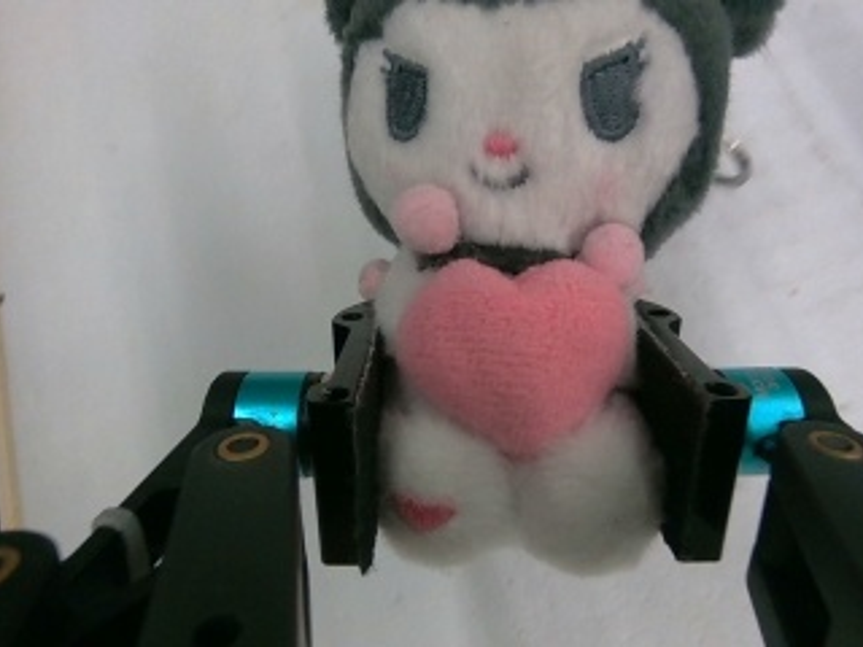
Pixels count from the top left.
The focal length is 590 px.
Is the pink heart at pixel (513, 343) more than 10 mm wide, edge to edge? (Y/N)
Y

